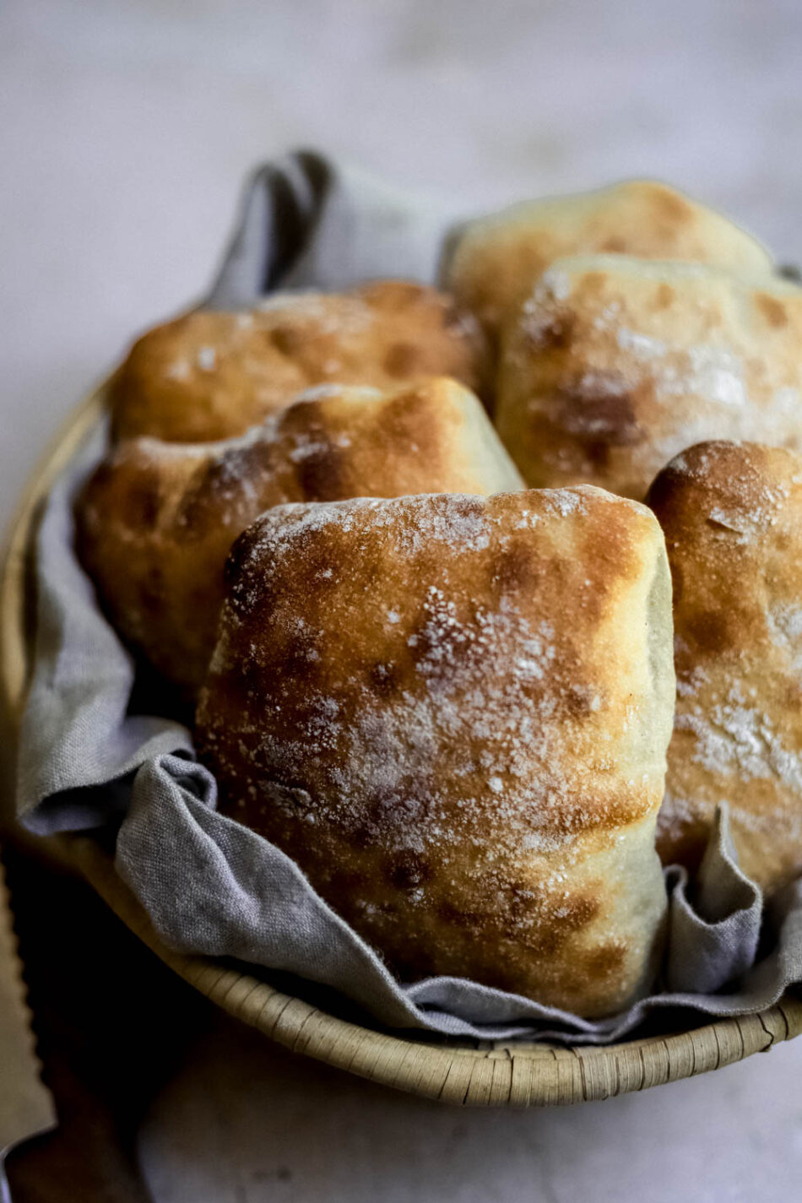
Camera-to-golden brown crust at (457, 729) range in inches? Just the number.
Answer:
13.2
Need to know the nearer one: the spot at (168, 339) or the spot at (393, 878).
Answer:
spot at (393, 878)
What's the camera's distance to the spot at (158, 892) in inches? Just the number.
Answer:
13.2
